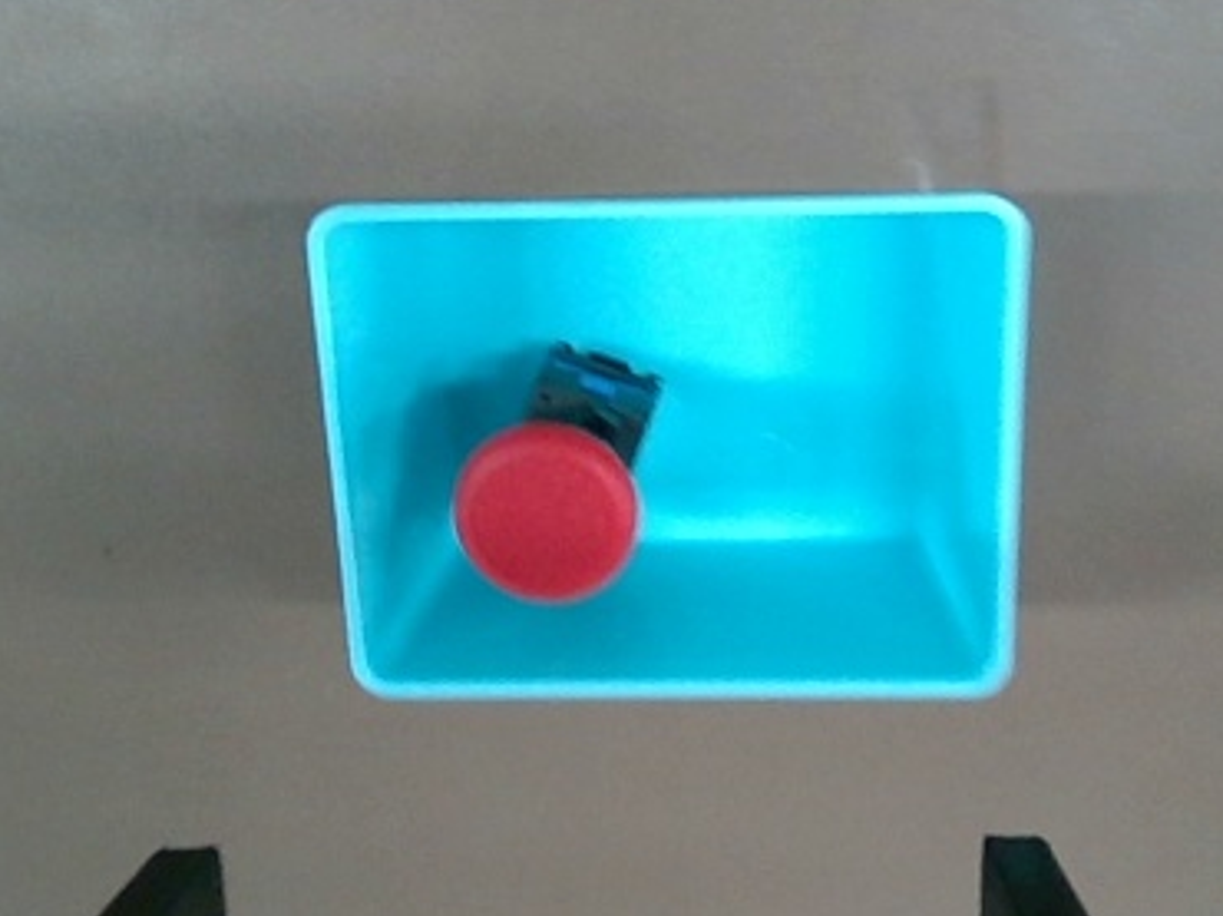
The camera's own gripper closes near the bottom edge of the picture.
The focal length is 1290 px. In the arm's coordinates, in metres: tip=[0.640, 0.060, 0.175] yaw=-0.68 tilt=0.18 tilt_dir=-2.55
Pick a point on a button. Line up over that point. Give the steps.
Button: pixel (540, 510)
Going straight down, the gripper lands at: (687, 446)
Error right in the picture ≈ -0.025 m
Error up in the picture ≈ 0.012 m, ignoring height (the point only appears below the landing spot because of the viewpoint)
Picture right, in the arm's axes = (cos(yaw), sin(yaw)) = (cos(-0.68), sin(-0.68)) = (0.778, -0.629)
Picture up, in the arm's axes = (-sin(yaw), cos(yaw)) = (0.629, 0.778)
Move = error right * picture right + error up * picture up = -0.025 * (0.778, -0.629) + 0.012 * (0.629, 0.778) = (-0.012, 0.025) m
Goal = tip + move = (0.640, 0.060) + (-0.012, 0.025) = (0.628, 0.085) m
Length of the move = sqrt((-0.012)^2 + 0.025^2) = 0.028 m
Lined up to begin with (within 0.02 m)? 0.028 >= 0.02, so no
